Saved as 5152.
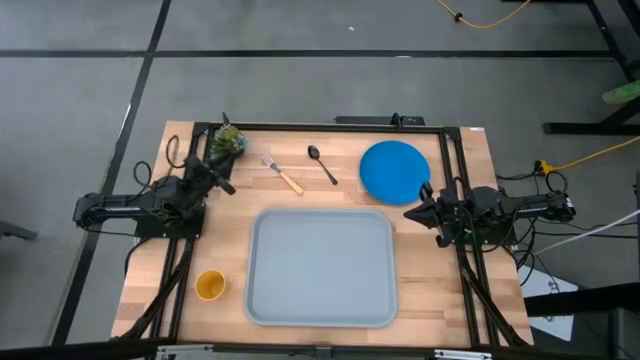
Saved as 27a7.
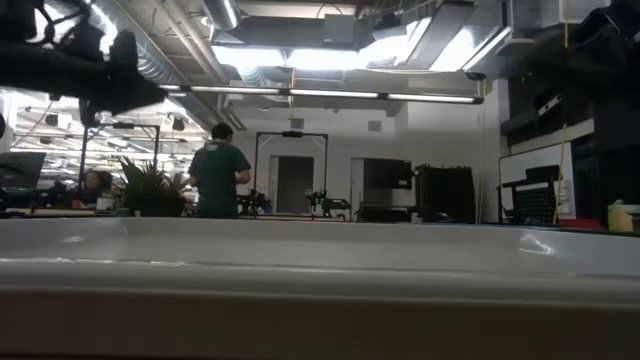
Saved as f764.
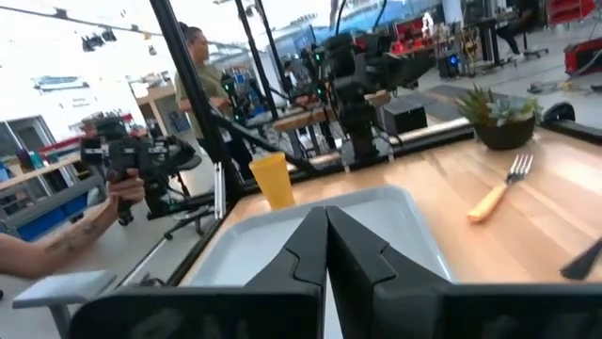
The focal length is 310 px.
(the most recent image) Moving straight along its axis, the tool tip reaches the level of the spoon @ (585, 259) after 0.165 metres.
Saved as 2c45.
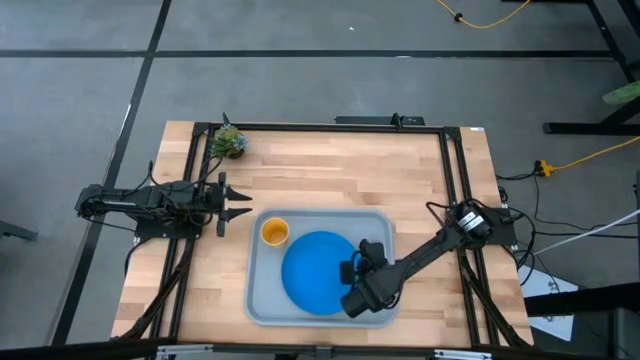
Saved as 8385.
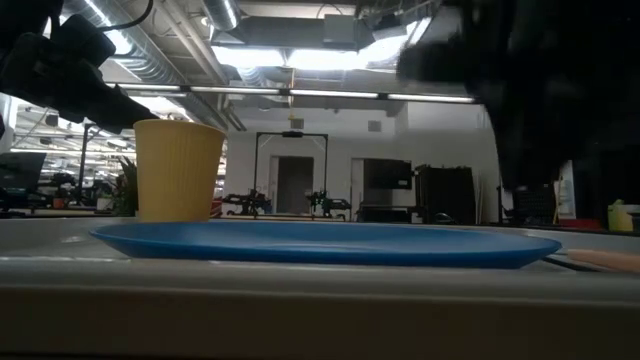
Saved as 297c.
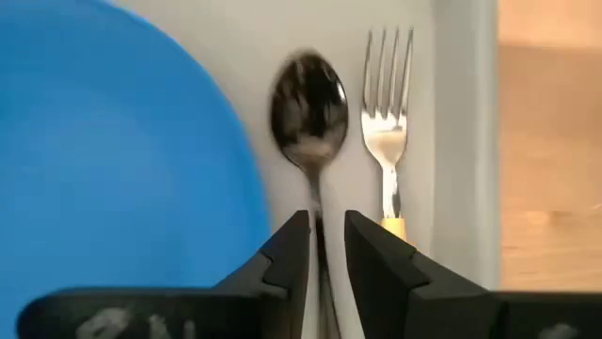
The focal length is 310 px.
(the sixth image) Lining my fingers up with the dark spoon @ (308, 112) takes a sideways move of 0.006 metres to the left.
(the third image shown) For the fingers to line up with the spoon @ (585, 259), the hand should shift 0.283 metres to the right.
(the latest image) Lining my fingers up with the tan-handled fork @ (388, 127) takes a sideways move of 0.038 metres to the right.
